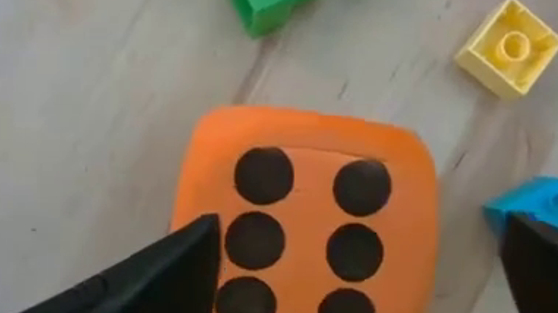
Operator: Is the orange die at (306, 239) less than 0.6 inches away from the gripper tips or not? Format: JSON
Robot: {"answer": false}
